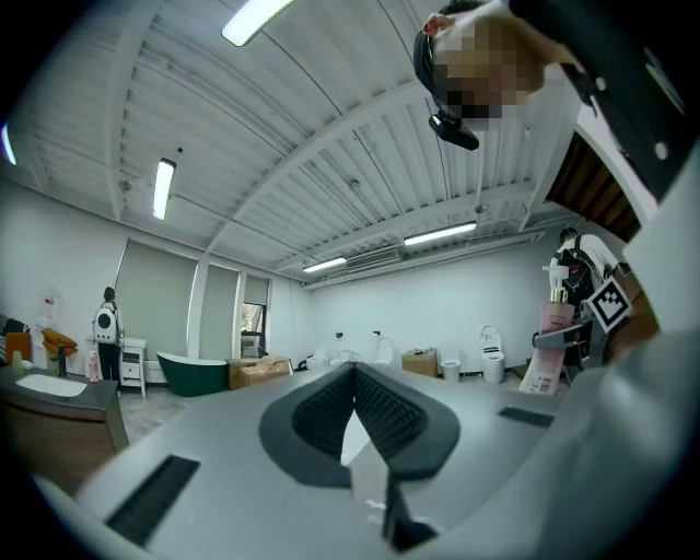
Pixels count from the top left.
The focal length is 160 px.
[request] what is distance of the surface at <438, 202> to the camera
In m, please. Digits only.
[reply] 2.19
[request] what depth is the surface at <494, 253> at
In m, please. Digits only.
[reply] 2.87
[request] Can you tell how far the surface at <496, 316> is from the camera in m? Digits only.
[reply] 2.69
[request] The surface at <454, 336> — depth in m? Digits only.
[reply] 3.07
[request] Identify whichever of the surface at <243, 271> and the surface at <323, 235> lies farther from the camera.
[reply] surface at <243, 271>
